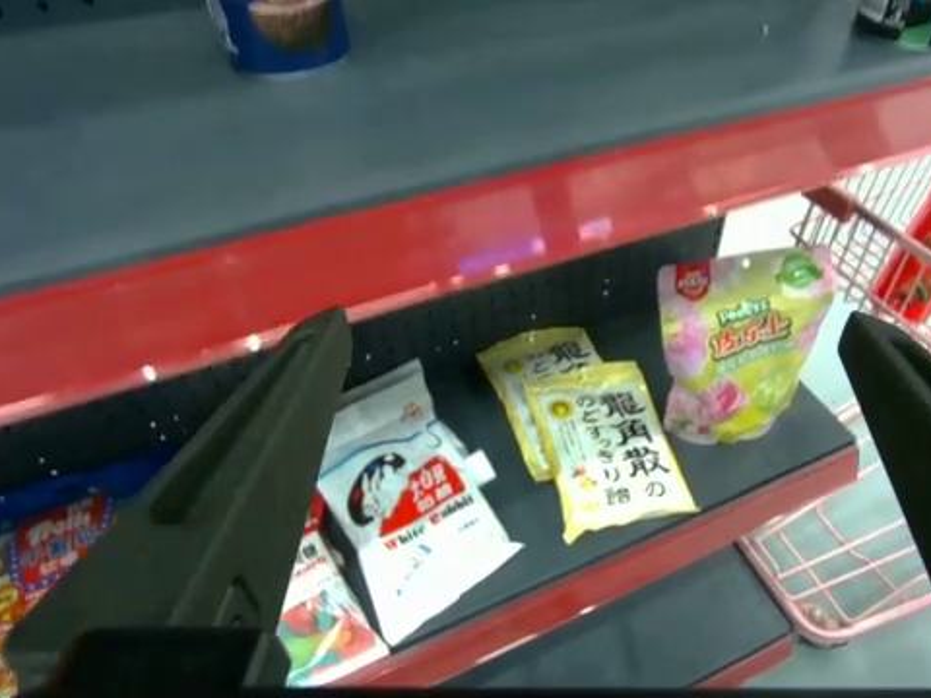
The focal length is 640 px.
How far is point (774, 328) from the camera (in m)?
0.59
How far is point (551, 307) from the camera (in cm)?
73.6
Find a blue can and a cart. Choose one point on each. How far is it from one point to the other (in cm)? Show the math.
Blue can: at (284, 35), depth ~ 31.2 cm
Cart: at (844, 580), depth ~ 101.8 cm
Offset in the image plane ~ 79.2 cm
Depth offset = 101.8 - 31.2 = 70.6 cm
Total distance = sqrt(offset in the image plane**2 + depth offset**2) = sqrt(79.2**2 + 70.6**2) = 106.1 cm
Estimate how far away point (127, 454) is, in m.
0.61
